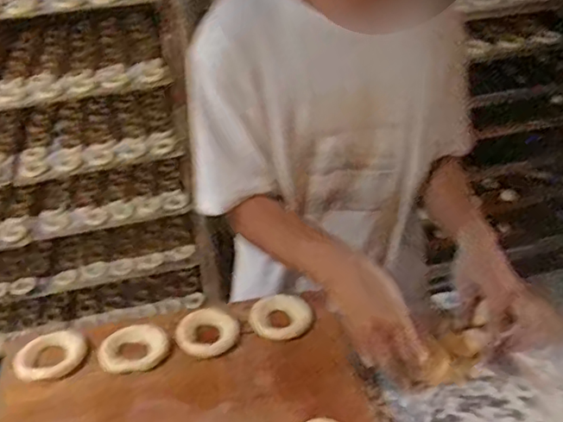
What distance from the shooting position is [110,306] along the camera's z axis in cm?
192.2

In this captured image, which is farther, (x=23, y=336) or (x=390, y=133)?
(x=23, y=336)

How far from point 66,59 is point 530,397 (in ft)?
4.74

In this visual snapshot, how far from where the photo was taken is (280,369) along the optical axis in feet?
2.35

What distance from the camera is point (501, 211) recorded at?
139.9cm

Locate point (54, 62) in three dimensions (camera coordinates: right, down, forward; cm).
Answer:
(-63.5, -41.6, 162.3)

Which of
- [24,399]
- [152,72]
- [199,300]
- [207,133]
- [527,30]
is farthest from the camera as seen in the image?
[199,300]

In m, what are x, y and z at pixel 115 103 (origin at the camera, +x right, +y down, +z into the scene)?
(-0.487, -0.314, 1.699)

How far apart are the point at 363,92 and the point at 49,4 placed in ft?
2.74

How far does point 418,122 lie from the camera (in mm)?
908

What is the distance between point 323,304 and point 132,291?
1266mm

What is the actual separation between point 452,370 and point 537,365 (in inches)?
4.28

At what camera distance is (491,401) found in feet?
2.32

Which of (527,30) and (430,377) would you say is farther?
(527,30)

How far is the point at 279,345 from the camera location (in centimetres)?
74.3

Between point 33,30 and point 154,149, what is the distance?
19.37 inches

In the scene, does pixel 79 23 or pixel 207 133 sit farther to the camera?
pixel 79 23

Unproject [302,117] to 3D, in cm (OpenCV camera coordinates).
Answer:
(3.0, -13.2, 82.3)

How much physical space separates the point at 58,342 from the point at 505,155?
103.9cm

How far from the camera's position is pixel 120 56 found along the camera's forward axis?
64.83 inches

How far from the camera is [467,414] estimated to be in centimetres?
69.9

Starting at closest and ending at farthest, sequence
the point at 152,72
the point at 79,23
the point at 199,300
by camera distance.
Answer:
the point at 152,72 < the point at 79,23 < the point at 199,300

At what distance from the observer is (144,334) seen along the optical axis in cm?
75.4
